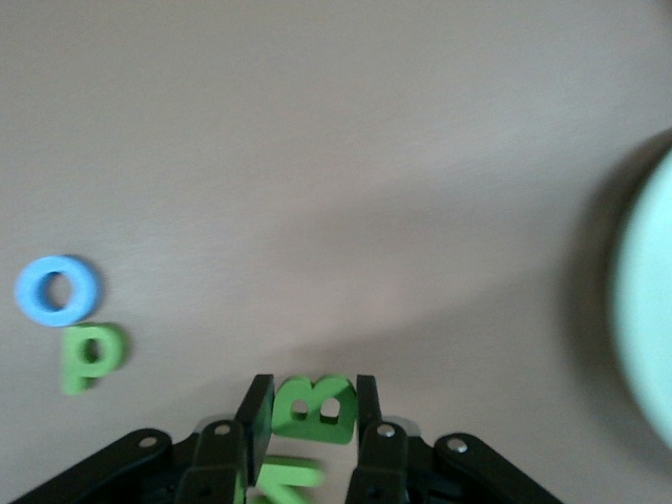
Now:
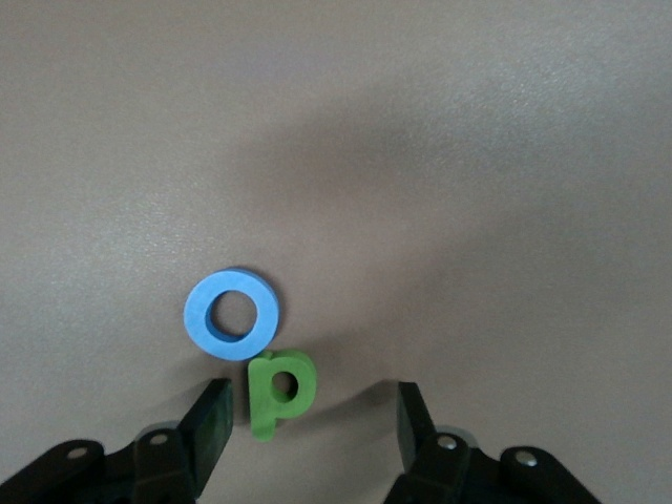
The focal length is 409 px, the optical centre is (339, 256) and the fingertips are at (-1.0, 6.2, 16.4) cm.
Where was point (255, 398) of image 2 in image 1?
[65, 359]
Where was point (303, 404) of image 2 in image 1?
[105, 366]
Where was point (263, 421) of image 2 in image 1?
[70, 379]
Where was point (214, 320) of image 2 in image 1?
[43, 296]
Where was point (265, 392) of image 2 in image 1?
[72, 354]
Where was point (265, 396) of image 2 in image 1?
[71, 357]
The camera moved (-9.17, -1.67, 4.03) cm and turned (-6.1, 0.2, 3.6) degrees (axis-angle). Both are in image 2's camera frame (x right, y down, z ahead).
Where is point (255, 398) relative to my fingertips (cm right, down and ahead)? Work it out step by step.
In image 1: (65, 359)
Lens distortion: small
With the camera's turn undone = (65, 359) rotated by (6.1, -0.2, -3.6) degrees = (75, 330)
Disparity in x = 75 − 255 = -180 px
Pixels from centre = 75 − 339 = -264 px
Depth = (focal length × move right − pixels from centre × move ahead) / disparity = (409 × (-9.17) − (-264) × 4.03) / (-180) = (-3750.53 − (-1063.92)) / (-180) = -2686.61 / (-180) = 14.9 cm
Right of the camera = (x − centre x) × depth / focal length = (255 − 339) × 14.9 / 409 = -3.1 cm
Down from the camera = (y − centre y) × depth / focal length = (398 − 256) × 14.9 / 409 = 5.2 cm
From the fingertips = (right, down, depth) − fingertips = (-3.1, 5.2, 14.9) − (-1.0, 6.2, 16.4) = (-2.1, -1.0, -1.5) cm
Between the fingers? maybe
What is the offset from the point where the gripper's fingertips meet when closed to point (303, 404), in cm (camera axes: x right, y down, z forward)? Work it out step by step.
In image 1: (105, 366)
Lens distortion: small
With the camera's turn undone = (105, 366) rotated by (6.1, -0.2, -3.6) degrees = (115, 335)
Disparity in x = 115 − 303 = -188 px
Pixels from centre = 115 − 339 = -224 px
Depth = (focal length × move right − pixels from centre × move ahead) / disparity = (409 × (-9.17) − (-224) × 4.03) / (-188) = (-3750.53 − (-902.72)) / (-188) = -2847.81 / (-188) = 15.1 cm
Right of the camera = (x − centre x) × depth / focal length = (303 − 339) × 15.1 / 409 = -1.3 cm
Down from the camera = (y − centre y) × depth / focal length = (404 − 256) × 15.1 / 409 = 5.5 cm
From the fingertips = (right, down, depth) − fingertips = (-1.3, 5.5, 15.1) − (-1.0, 6.2, 16.4) = (-0.3, -0.7, -1.3) cm
Between the fingers? yes
